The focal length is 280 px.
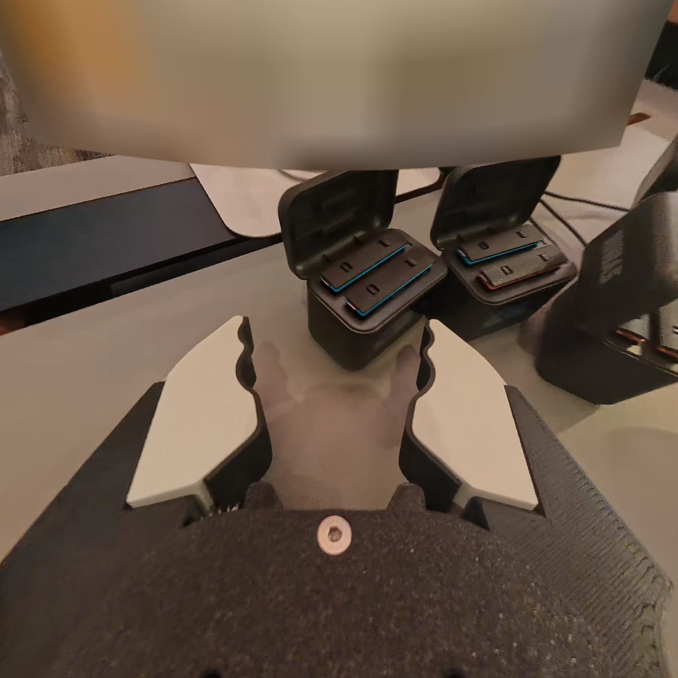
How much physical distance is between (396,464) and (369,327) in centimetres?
7.6

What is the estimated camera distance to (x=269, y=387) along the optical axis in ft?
0.556

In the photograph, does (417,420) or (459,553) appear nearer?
(459,553)

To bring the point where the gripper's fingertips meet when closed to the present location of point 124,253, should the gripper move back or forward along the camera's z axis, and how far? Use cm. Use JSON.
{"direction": "forward", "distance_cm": 6.9}

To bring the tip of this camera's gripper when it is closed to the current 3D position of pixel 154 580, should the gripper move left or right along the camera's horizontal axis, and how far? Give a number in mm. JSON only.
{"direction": "left", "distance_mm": 27}

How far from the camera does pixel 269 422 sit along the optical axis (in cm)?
16.0

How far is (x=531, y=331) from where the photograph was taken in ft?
0.672

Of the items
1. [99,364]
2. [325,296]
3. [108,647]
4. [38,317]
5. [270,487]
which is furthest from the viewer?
[38,317]

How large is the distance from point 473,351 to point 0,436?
0.230 meters

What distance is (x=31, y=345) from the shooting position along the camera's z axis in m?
0.171

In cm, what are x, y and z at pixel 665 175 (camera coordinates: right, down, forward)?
(20.1, -10.1, 17.5)

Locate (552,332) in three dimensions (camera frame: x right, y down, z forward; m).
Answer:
(0.137, -0.004, 0.183)

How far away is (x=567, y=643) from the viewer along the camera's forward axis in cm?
3.9

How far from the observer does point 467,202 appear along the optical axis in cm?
16.4

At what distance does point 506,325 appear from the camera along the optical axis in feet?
0.633

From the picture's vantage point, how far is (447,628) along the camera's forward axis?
0.130 feet

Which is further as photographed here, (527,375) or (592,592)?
(527,375)

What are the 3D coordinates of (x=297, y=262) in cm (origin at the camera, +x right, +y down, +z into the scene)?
(-2.2, -4.1, 15.3)

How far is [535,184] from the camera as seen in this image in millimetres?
175

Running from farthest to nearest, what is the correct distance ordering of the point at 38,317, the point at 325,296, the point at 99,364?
1. the point at 38,317
2. the point at 99,364
3. the point at 325,296

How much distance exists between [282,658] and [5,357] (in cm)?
23.0

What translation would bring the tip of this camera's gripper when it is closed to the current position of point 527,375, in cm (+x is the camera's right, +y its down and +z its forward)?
(12.5, 3.3, 4.3)

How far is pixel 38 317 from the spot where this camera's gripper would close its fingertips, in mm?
204

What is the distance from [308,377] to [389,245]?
0.299ft

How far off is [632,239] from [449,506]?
164 millimetres

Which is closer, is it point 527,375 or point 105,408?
point 105,408
